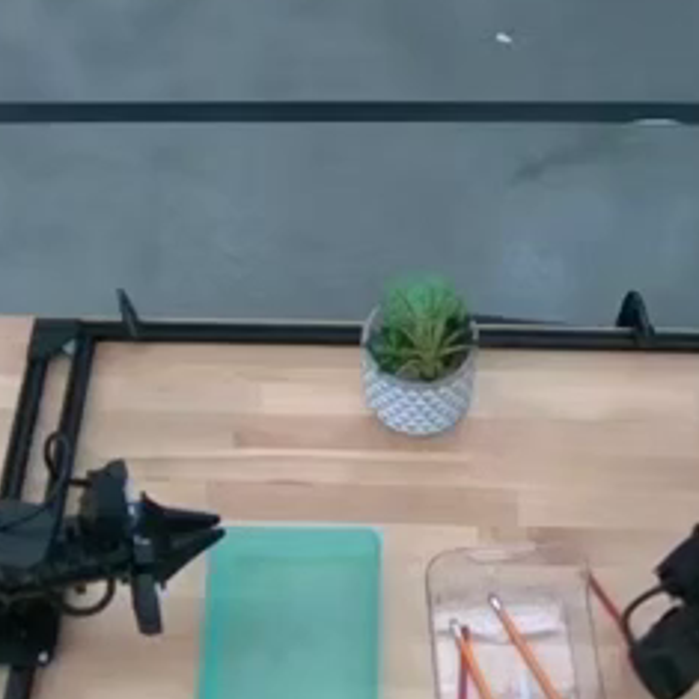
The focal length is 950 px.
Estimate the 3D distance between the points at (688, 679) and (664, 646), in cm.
3.9
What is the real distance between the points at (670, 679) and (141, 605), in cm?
48.5
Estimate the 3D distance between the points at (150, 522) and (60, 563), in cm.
9.3
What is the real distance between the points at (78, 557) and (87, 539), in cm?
2.1
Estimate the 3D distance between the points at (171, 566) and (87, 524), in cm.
9.5
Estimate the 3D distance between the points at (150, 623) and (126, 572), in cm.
6.6
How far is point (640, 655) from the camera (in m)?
0.878
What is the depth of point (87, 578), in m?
0.875
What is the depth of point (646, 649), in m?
0.878
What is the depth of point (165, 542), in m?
0.886
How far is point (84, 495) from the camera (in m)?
0.862
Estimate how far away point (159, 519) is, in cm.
91.3
